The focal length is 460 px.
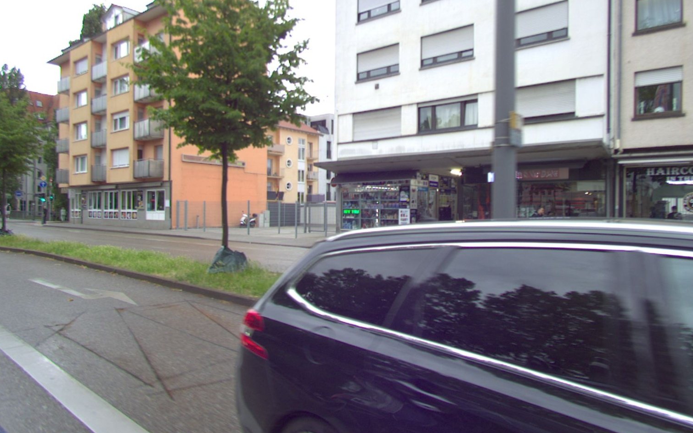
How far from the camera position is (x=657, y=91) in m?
19.1

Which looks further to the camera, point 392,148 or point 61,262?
point 392,148

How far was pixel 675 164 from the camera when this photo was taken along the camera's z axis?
1490 cm

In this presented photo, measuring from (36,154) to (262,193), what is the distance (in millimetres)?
22302

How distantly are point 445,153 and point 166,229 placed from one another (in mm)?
24476

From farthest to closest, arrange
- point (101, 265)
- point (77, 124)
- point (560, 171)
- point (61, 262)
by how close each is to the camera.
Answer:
point (77, 124), point (560, 171), point (61, 262), point (101, 265)

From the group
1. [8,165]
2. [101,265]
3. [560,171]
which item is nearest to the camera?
[101,265]

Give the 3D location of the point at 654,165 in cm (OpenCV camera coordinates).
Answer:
(1046, -168, 1528)

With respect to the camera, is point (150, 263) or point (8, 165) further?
point (8, 165)

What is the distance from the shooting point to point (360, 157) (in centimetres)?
2287

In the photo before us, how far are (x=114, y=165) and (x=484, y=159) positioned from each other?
32.0 metres

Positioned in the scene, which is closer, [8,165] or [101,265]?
[101,265]

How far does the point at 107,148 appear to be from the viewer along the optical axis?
127ft

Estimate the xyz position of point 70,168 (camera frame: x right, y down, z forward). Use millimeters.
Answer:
(-25818, -4401, 43407)

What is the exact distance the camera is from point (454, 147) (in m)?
19.6

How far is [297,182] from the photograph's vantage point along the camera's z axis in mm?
58061

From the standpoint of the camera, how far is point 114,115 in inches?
1510

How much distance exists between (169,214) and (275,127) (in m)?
27.1

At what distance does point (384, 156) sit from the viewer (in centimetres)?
2203

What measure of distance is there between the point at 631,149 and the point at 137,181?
110 feet

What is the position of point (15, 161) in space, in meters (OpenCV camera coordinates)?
(-13.24, -2.13, 18.60)

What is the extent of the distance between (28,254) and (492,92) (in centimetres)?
1659

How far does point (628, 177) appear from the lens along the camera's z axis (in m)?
15.9
